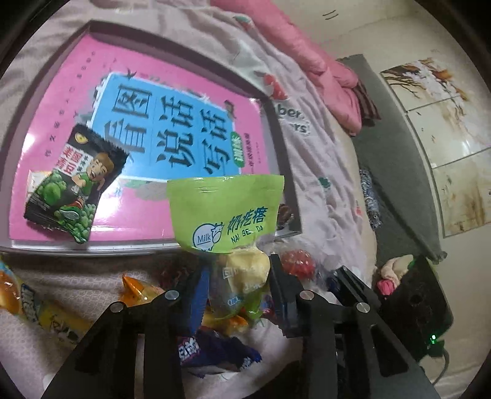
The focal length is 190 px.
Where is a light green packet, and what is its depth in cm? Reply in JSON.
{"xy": [218, 215], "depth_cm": 9.2}
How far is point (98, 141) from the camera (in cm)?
9.7
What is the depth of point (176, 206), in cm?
8.1
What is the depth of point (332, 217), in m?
0.420
